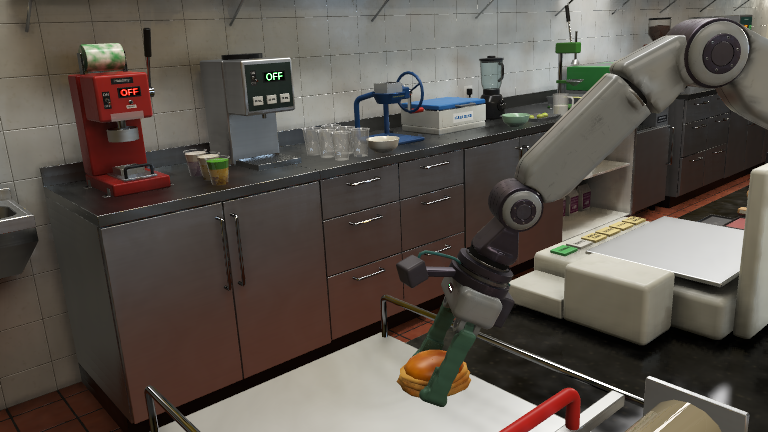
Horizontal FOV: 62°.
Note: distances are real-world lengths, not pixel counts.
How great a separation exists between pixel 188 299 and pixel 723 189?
490.6 cm

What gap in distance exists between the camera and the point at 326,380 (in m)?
0.91

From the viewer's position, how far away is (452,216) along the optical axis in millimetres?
3270

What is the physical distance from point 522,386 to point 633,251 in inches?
16.08

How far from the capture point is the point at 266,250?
2561 mm

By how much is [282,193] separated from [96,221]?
71.5 cm

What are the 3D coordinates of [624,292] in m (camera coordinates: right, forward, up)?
(0.399, 1.055, -0.127)

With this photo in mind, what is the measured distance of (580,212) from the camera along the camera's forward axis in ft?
15.27

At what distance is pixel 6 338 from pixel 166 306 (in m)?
0.83

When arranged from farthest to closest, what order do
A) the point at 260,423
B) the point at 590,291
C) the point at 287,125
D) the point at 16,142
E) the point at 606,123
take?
the point at 287,125, the point at 16,142, the point at 590,291, the point at 260,423, the point at 606,123

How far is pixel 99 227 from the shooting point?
213.8 centimetres

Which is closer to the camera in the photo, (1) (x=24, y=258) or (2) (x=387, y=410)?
(2) (x=387, y=410)

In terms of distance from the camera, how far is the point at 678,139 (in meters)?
4.89

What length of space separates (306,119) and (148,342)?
152.6 centimetres

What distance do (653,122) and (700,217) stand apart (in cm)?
325.2

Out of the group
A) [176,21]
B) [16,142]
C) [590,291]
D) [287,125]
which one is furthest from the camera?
[287,125]

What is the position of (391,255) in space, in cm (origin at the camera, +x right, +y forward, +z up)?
(3.6, 304.6, -18.9)

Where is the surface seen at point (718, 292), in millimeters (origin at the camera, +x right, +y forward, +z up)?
(565, 1073, -129)

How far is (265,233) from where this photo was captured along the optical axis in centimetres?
254.3

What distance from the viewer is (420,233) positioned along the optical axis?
3.14m

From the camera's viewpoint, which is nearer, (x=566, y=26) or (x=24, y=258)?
(x=24, y=258)

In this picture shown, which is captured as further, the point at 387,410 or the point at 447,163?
the point at 447,163

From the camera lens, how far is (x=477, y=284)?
2.188 ft
